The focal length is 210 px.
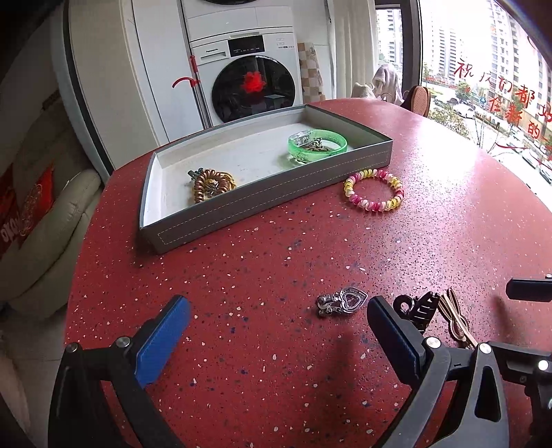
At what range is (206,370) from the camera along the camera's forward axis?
0.11 m

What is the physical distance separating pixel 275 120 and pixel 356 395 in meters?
0.40

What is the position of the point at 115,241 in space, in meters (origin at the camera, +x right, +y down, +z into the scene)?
(-0.208, 0.007, 0.213)

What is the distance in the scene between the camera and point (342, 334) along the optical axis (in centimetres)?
12.0

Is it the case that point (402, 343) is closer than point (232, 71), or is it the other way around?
point (402, 343)

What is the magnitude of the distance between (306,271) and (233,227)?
0.270 feet

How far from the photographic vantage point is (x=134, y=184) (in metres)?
0.31

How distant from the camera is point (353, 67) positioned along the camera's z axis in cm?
88.5

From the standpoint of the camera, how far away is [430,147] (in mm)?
276

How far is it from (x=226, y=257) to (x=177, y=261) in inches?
1.91

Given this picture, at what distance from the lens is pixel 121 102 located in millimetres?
579

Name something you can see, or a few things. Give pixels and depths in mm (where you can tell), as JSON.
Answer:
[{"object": "cream sofa", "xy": [45, 234]}, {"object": "gold coil hair tie", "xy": [212, 184]}, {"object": "washing machine", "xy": [254, 86], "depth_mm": 1000}, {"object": "green bangle", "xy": [317, 145]}, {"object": "silver heart charm", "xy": [342, 302], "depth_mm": 129}, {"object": "window", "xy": [483, 86]}]

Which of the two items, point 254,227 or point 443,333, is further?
point 254,227

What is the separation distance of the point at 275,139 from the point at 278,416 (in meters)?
0.34

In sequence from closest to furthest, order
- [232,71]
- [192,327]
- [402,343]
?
[402,343] < [192,327] < [232,71]

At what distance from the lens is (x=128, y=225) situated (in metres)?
0.23

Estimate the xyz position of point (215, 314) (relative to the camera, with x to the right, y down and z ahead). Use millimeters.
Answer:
(-45, 56, 140)

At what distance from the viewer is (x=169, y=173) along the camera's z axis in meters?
0.29
